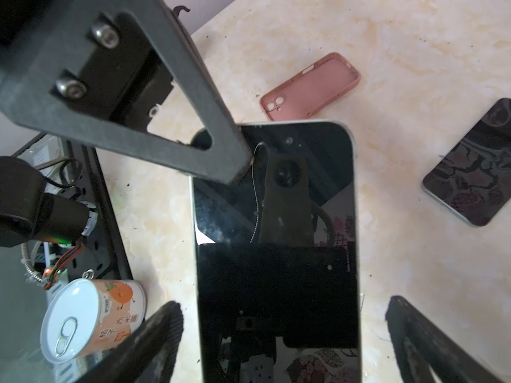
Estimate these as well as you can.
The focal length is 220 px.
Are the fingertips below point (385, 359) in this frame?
No
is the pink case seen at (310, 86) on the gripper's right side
Yes
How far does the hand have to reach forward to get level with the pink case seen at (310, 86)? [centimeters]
About 31.5 centimeters
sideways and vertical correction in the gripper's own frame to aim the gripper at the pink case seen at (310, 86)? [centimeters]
Right: 4.7 centimeters; up: 6.2 centimeters
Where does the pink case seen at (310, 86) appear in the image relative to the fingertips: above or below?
Above
